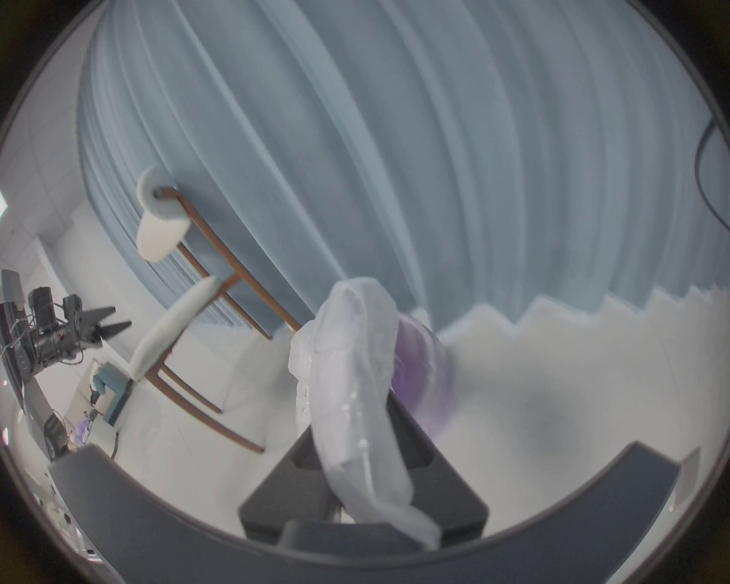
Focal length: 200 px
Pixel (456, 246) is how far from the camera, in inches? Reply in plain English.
I'd estimate 15.5 inches.
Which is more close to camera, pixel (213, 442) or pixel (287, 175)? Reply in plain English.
I'd say pixel (287, 175).
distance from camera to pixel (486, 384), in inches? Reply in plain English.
Close to 14.6 inches.
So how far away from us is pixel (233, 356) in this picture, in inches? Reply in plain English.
It's roughly 37.7 inches from the lens.
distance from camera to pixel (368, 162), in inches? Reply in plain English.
Roughly 11.1 inches.
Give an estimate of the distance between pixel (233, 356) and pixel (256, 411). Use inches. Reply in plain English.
Around 18.6 inches.
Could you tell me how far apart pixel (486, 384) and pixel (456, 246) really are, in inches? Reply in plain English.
Looks like 12.4 inches.
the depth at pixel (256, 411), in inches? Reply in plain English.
Approximately 24.7 inches.
